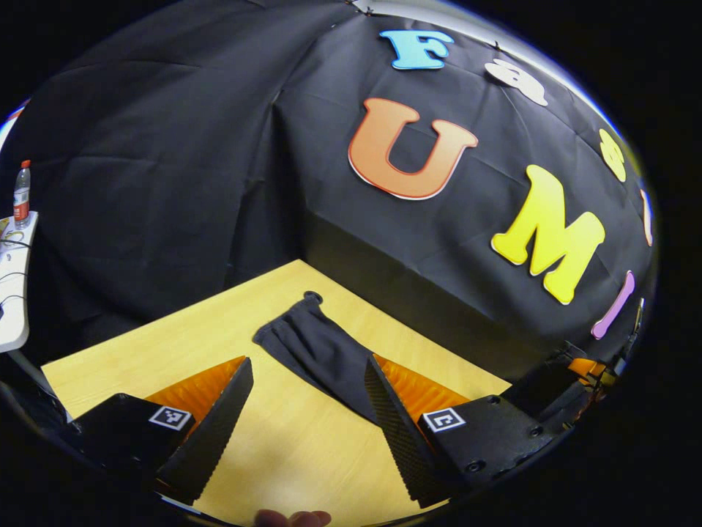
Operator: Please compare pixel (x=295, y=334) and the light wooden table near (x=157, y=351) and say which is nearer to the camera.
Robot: the light wooden table near (x=157, y=351)
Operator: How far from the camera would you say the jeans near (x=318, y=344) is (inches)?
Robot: 16.2in
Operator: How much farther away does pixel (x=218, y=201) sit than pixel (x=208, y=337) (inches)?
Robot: 11.6in
